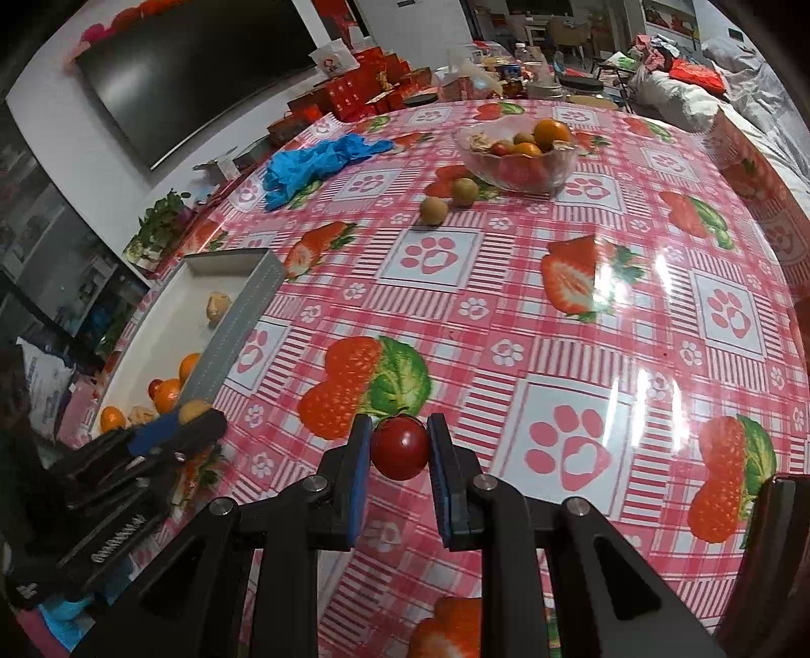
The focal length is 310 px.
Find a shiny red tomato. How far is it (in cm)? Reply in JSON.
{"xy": [400, 447], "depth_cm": 10.5}
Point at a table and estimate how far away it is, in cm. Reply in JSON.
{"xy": [582, 355], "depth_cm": 16.0}
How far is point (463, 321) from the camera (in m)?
0.200
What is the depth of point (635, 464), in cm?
11.8
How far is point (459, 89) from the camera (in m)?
0.551
